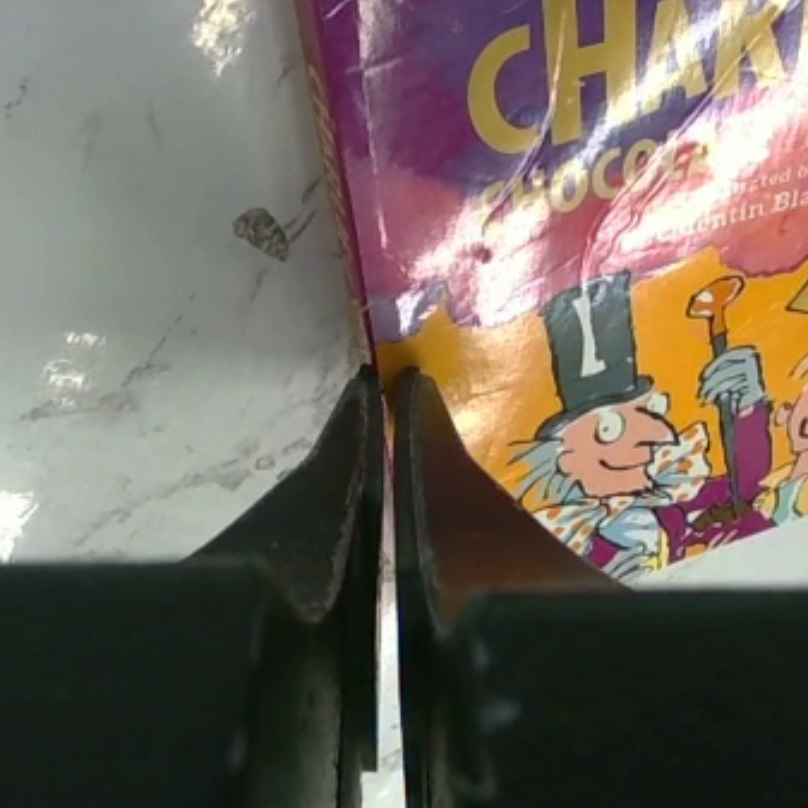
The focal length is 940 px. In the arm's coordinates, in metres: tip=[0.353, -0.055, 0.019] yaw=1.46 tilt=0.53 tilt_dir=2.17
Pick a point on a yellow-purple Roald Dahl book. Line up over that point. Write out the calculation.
Yellow-purple Roald Dahl book: at (715, 13)
Spot straight below the gripper: (362, 356)
Gap right in the picture: about 0.044 m
Gap up in the picture: about 0.058 m
Picture right, in the arm's axes = (cos(yaw), sin(yaw)) = (cos(1.46), sin(1.46)) = (0.111, 0.994)
Picture up, in the arm's axes = (-sin(yaw), cos(yaw)) = (-0.994, 0.111)
Move = gap right * picture right + gap up * picture up = 0.044 * (0.111, 0.994) + 0.058 * (-0.994, 0.111) = (-0.053, 0.050) m
Target = tip + move = (0.353, -0.055) + (-0.053, 0.050) = (0.300, -0.005) m
Distance to move = sqrt((-0.053)^2 + 0.050^2) = 0.073 m
Lined up to begin with (within 0.02 m)? 0.073 >= 0.02, so no
